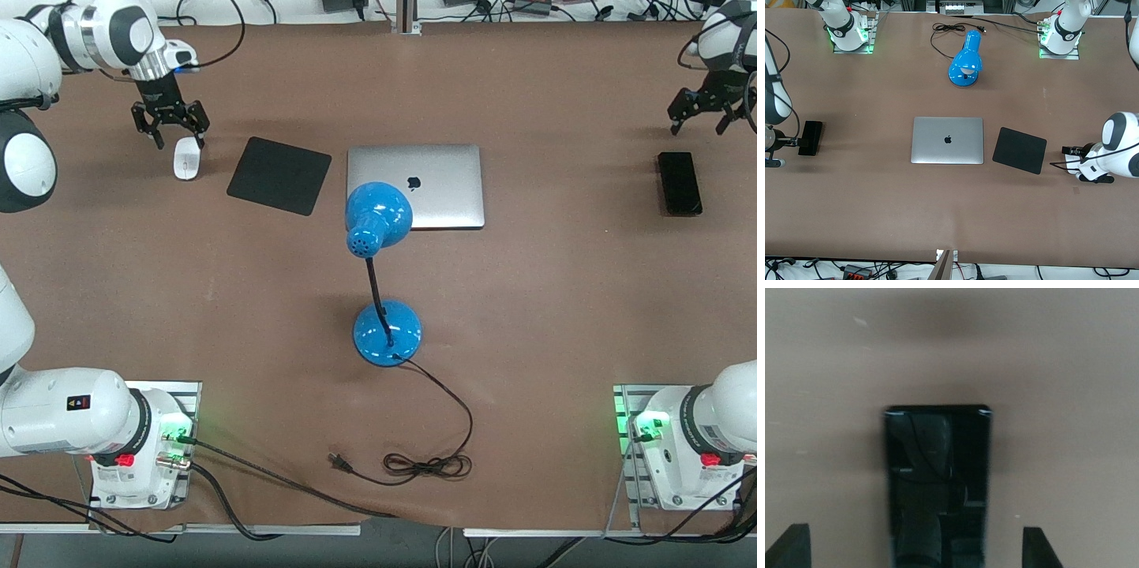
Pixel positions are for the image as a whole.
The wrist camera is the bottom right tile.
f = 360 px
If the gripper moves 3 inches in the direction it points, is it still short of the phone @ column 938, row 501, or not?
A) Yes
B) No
A

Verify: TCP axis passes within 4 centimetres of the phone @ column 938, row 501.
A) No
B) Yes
B

